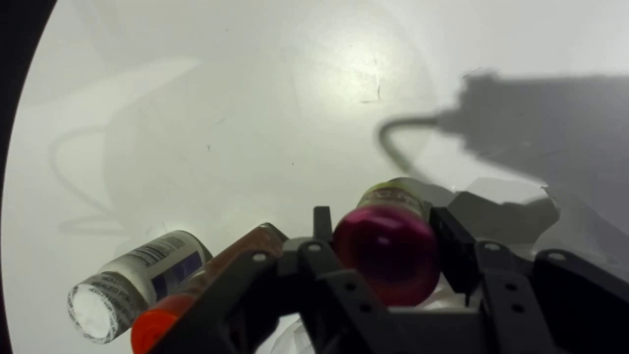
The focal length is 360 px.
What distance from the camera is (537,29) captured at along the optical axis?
0.183 metres

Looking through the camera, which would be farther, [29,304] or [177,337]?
[29,304]

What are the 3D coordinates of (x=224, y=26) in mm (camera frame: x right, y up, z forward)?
(-60, 101, 237)

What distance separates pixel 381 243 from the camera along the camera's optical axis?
151 mm

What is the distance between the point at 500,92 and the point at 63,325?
1.461ft

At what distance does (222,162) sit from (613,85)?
0.764 ft

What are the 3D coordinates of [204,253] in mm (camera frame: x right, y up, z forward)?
(-88, -59, 286)

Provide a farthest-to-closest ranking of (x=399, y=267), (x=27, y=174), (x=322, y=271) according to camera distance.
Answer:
(x=27, y=174)
(x=399, y=267)
(x=322, y=271)

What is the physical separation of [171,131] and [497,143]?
0.221 m

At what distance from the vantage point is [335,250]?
15.9cm

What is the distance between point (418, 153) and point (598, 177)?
92 mm

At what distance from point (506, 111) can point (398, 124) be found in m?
0.058

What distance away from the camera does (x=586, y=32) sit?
0.177 metres

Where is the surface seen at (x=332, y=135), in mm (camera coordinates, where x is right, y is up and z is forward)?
(10, 28, 231)

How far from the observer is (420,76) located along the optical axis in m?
0.206

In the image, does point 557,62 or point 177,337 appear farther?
point 557,62

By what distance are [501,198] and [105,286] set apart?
0.775 ft

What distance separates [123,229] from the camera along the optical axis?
1.020 ft

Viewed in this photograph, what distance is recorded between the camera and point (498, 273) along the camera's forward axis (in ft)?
0.336

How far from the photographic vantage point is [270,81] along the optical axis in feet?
0.773

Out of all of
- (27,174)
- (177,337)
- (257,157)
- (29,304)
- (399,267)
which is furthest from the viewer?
(29,304)

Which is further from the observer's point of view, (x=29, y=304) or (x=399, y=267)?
(x=29, y=304)

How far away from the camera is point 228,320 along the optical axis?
9.0 centimetres
